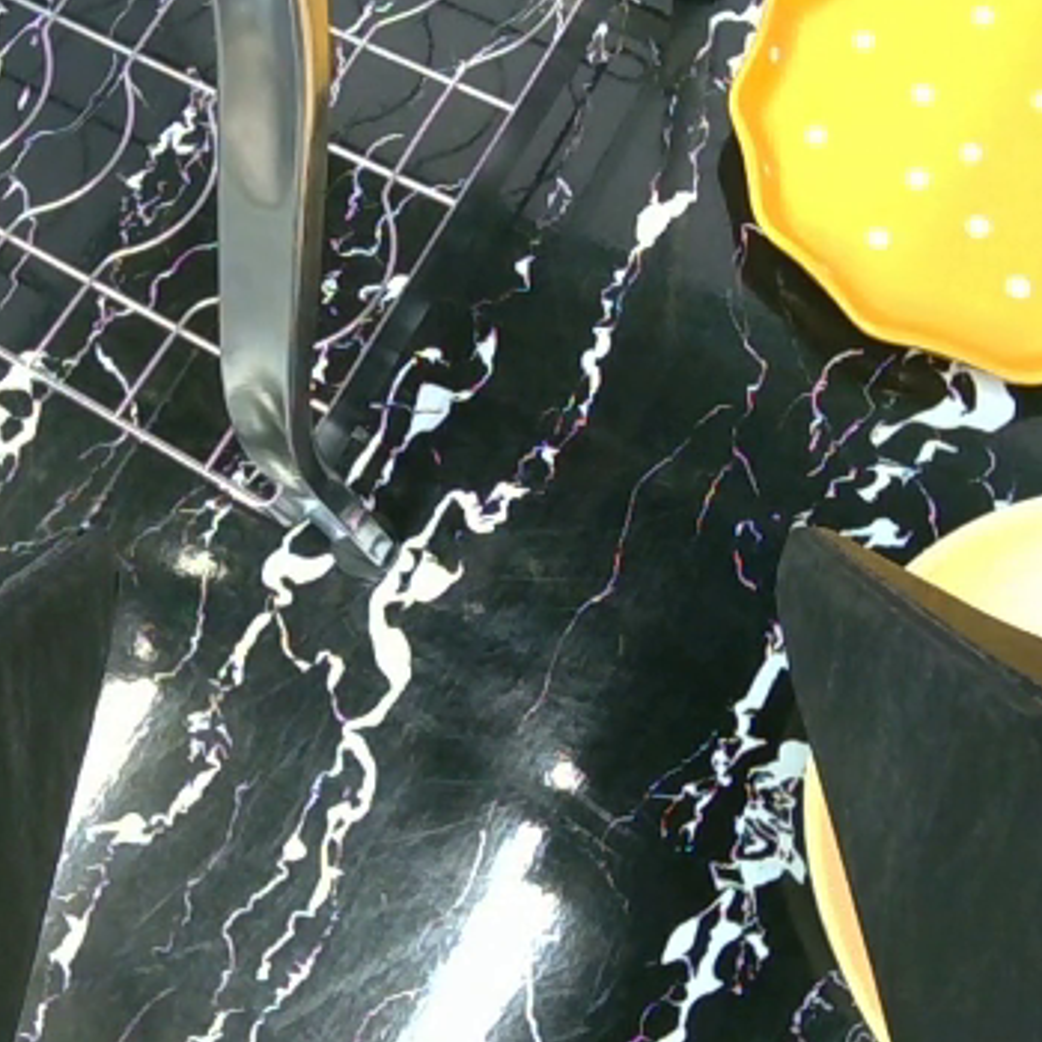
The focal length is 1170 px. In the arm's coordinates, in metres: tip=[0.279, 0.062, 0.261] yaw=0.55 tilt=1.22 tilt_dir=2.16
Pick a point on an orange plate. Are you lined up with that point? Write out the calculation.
Orange plate: at (1037, 132)
Spot straight below the gripper: (539, 718)
Gap right in the image ≈ 0.185 m
Gap up in the image ≈ 0.196 m
Image right, in the arm's axes = (cos(yaw), sin(yaw)) = (cos(0.55), sin(0.55)) = (0.853, 0.523)
Image up, in the arm's axes = (-sin(yaw), cos(yaw)) = (-0.523, 0.853)
Move = gap right × image right + gap up × image up = 0.185 × (0.853, 0.523) + 0.196 × (-0.523, 0.853) = (0.055, 0.264) m
Target = tip + move = (0.279, 0.062) + (0.055, 0.264) = (0.334, 0.326) m
Distance to move = √(0.055² + 0.264²) = 0.270 m
Lined up (within 0.02 m)? 0.270 ≥ 0.02, so no
